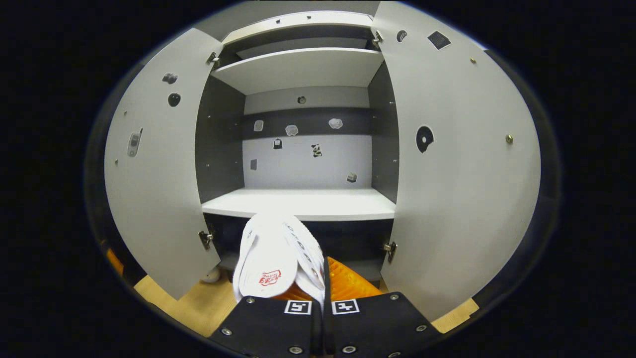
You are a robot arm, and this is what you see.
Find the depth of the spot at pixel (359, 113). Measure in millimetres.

approx. 541 mm

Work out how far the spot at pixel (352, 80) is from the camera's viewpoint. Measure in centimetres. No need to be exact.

approx. 46 cm

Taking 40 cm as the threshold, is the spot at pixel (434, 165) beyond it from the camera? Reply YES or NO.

NO

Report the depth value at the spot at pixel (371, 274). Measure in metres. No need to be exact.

approx. 0.33 m

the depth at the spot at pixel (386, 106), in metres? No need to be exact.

approx. 0.35 m

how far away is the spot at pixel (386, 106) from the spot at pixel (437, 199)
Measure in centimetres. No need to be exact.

approx. 31 cm

